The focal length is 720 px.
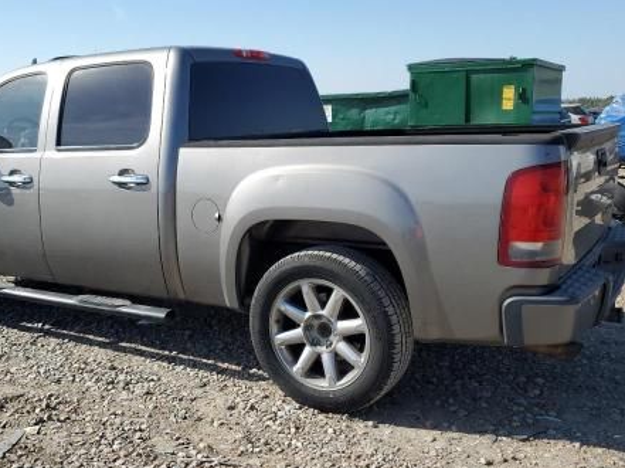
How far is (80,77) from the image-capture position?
4.65m

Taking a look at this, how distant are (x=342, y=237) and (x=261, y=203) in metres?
0.47

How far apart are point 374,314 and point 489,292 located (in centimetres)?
55

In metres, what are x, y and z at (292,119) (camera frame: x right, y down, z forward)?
(-0.14, -0.82, 5.17)

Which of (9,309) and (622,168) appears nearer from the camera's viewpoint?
(9,309)

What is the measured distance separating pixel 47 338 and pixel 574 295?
11.7ft

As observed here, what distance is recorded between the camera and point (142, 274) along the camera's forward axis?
432 centimetres

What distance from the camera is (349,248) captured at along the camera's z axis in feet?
12.2

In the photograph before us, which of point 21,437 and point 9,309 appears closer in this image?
point 21,437

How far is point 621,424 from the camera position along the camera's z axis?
3.72m

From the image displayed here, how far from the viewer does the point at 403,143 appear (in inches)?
135

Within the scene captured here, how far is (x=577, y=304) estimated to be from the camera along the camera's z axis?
10.7 feet

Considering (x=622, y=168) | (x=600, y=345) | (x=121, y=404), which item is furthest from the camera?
(x=622, y=168)

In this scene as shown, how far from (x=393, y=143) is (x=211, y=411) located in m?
1.70

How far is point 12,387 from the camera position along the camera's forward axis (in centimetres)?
414

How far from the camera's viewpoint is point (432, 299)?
3.46 meters

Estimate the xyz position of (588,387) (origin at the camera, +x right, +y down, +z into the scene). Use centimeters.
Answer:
(155, 87, 418)

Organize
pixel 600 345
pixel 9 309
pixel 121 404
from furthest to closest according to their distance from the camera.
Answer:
pixel 9 309 > pixel 600 345 > pixel 121 404

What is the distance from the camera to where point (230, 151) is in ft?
12.8

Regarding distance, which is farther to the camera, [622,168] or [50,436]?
[622,168]

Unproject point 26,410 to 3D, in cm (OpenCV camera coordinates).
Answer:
(-156, 96, 382)

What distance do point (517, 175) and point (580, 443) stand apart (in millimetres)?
1362

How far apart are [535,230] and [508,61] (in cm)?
915
